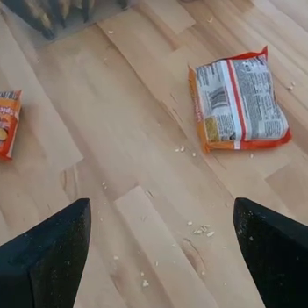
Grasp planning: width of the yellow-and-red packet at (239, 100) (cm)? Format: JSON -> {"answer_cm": 10.2}
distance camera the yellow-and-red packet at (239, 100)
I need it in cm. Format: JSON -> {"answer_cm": 37.4}
